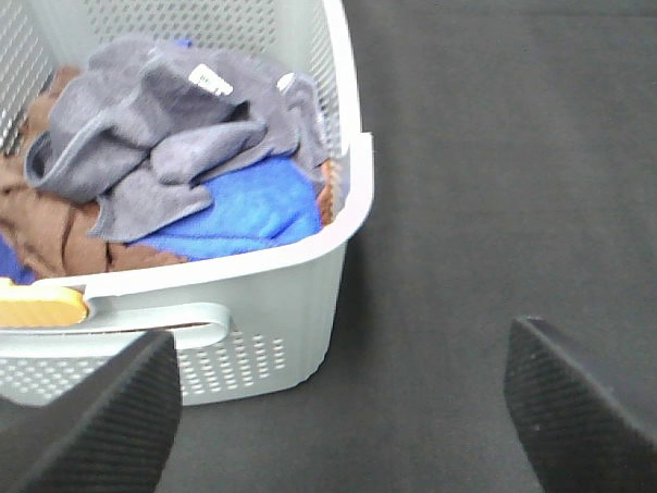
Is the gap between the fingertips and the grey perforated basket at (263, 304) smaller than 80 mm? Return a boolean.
false
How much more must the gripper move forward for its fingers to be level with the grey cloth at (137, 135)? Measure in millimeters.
The fingertips would draw even with the grey cloth at (137, 135) after a forward move of 282 mm.
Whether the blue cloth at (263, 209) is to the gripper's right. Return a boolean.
false
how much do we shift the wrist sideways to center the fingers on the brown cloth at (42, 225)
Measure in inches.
The left/right displacement of the brown cloth at (42, 225) relative to the tool tip is 7.7 in left.
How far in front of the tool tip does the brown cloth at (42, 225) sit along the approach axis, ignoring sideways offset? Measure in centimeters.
Along the tool axis, the brown cloth at (42, 225) sits beyond the tool tip by 24.1 cm.
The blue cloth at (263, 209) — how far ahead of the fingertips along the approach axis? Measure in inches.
The axial distance from the jaws to the blue cloth at (263, 209) is 10.5 in.
